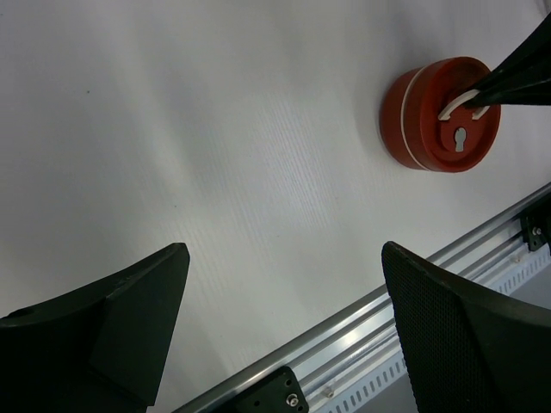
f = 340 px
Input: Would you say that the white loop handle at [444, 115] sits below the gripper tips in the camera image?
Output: no
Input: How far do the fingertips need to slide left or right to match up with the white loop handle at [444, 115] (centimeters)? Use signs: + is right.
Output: +15.8
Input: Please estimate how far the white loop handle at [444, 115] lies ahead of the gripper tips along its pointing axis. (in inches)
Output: 7.8
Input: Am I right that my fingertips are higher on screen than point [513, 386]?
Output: yes
